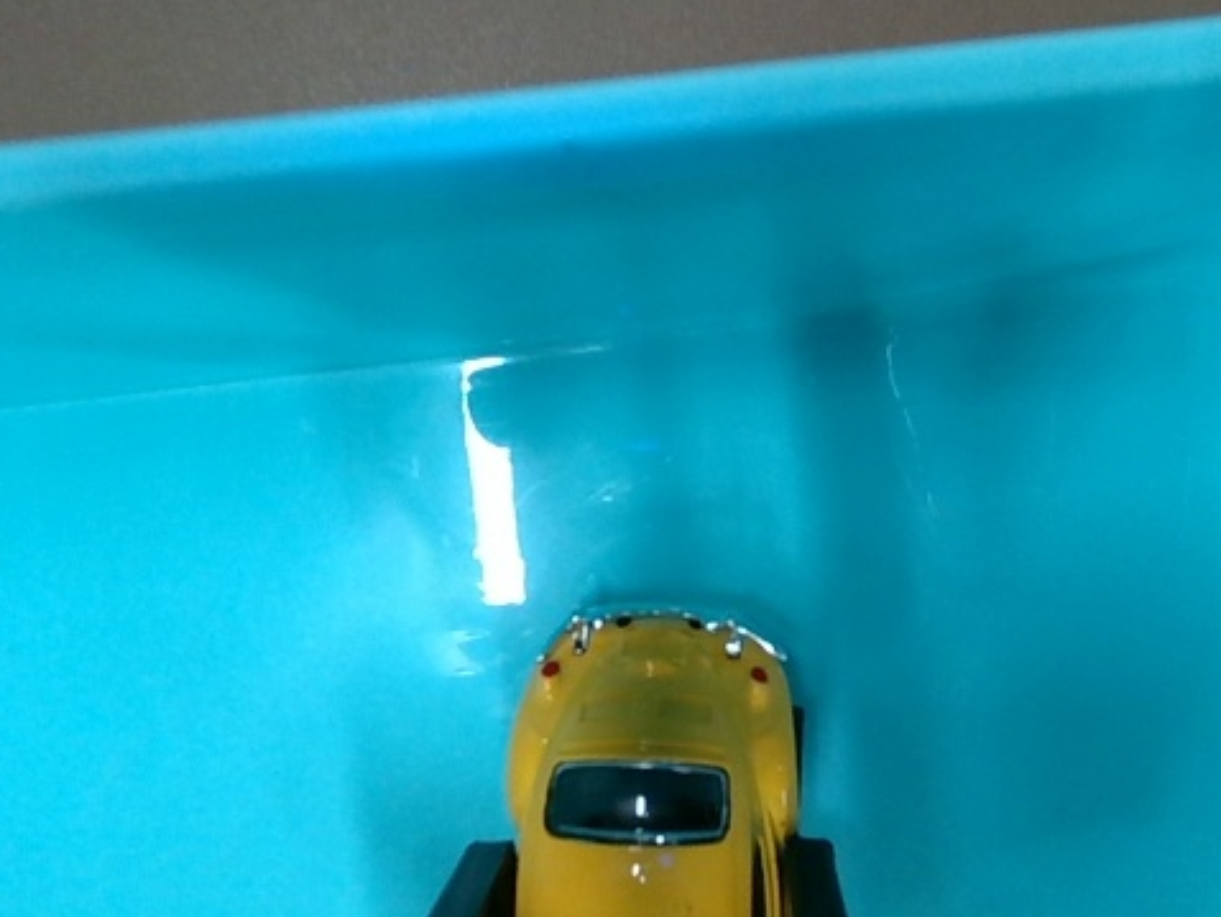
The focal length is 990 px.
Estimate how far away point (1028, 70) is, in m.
0.071
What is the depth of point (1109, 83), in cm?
7.2
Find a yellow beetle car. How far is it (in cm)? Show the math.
Pixel: (652, 770)
Endpoints: (519, 867), (777, 867)
Size in pixels = 777 - 519 = 258 px
True size ~ 3.7 cm
Distance = focal length * true size / size in pixels = 990 * 3.7 / 258 = 14.2 cm
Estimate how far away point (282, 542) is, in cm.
16.8
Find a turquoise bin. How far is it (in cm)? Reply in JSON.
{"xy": [1061, 379], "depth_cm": 16.8}
